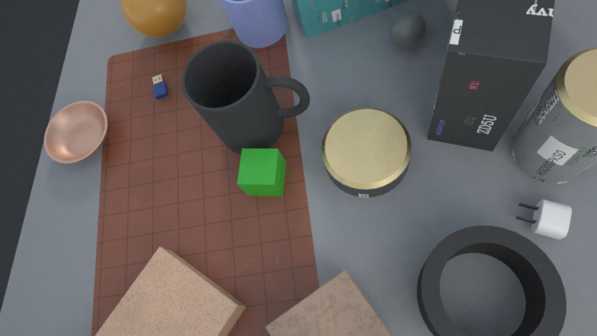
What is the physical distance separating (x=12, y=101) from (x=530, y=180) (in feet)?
6.402

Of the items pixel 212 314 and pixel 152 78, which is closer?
pixel 212 314

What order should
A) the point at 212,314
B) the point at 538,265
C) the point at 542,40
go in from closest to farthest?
the point at 542,40 < the point at 538,265 < the point at 212,314

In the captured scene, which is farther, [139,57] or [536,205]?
[139,57]

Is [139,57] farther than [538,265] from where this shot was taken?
Yes

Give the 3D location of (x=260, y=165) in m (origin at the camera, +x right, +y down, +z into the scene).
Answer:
(-0.036, -0.002, 0.412)

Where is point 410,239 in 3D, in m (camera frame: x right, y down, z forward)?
(0.104, 0.067, 0.399)

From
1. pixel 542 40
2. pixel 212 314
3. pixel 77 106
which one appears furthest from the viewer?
pixel 77 106

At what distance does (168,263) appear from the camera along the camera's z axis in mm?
405

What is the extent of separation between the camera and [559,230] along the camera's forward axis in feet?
1.178

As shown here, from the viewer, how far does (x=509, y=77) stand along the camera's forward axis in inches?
11.88

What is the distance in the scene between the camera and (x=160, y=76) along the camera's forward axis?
51.2cm

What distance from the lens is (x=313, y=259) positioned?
1.339ft

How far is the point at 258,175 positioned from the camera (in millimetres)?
409

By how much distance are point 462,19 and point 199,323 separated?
0.327 meters

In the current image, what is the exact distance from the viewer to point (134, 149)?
48.9 centimetres

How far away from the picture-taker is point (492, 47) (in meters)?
0.289

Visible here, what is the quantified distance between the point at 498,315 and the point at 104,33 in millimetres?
560

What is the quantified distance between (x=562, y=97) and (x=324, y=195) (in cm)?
22.0

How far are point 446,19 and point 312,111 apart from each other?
0.603 feet

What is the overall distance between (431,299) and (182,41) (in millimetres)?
414

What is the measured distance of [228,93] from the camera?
46.3 cm

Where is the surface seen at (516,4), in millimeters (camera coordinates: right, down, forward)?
(152, -114, 297)
